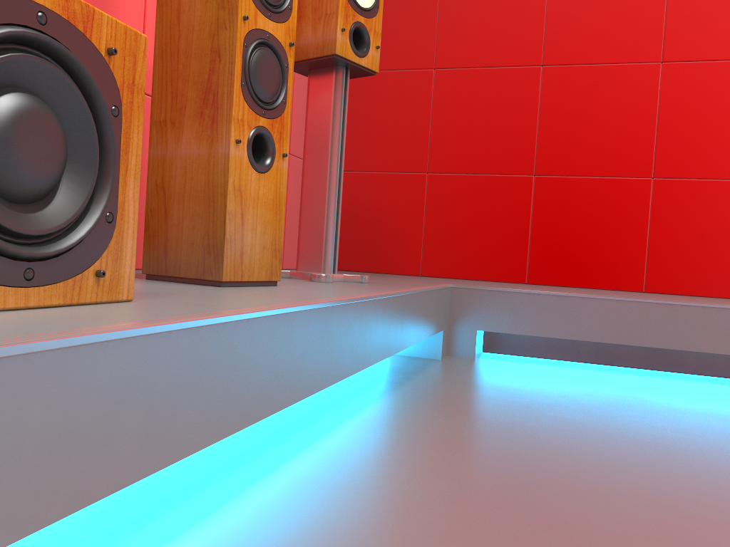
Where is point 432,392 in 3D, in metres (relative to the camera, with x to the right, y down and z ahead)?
(0.17, 0.30, 1.59)

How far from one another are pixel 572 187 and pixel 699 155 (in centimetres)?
53

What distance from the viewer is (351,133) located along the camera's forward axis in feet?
10.4

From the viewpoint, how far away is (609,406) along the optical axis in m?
1.56

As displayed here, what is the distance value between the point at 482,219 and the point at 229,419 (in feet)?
7.71

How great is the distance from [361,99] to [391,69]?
8.0 inches

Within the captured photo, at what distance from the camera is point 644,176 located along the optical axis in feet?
9.04

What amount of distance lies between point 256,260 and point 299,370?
0.46 meters

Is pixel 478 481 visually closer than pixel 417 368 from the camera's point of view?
Yes

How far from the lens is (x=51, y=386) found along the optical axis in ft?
1.64

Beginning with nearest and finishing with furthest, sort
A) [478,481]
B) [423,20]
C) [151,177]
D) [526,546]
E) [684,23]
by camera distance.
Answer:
[526,546] → [478,481] → [151,177] → [684,23] → [423,20]

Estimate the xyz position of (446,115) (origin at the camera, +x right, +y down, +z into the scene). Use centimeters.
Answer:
(39, -76, 302)

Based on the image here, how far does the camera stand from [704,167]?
268 centimetres

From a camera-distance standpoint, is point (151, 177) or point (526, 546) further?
point (151, 177)

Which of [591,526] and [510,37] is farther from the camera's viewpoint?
[510,37]

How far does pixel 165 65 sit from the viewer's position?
1.36 metres

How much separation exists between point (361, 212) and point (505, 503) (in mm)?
2367

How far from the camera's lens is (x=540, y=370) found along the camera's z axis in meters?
2.04

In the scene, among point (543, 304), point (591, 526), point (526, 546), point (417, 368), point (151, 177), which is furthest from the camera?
point (543, 304)

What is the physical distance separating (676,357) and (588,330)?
368mm

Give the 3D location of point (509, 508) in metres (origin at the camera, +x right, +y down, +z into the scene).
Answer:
(0.20, 0.32, 0.86)

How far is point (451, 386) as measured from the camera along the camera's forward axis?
5.53ft

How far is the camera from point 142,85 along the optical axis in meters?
0.85
